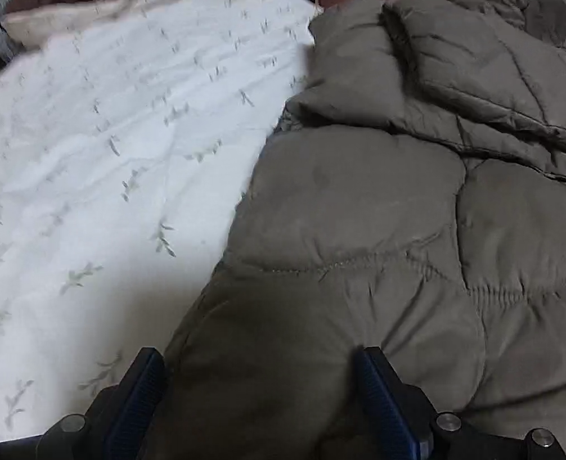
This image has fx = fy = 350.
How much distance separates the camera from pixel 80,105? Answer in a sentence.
It's about 0.284m away.
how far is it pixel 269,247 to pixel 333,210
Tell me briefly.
Looks like 0.030m.
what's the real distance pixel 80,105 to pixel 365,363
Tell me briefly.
Just about 0.335m.
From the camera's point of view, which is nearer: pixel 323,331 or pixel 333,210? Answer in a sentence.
I'd say pixel 323,331.
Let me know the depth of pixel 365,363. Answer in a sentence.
The depth is 0.095m.
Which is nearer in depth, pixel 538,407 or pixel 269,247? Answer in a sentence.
The nearer one is pixel 538,407.
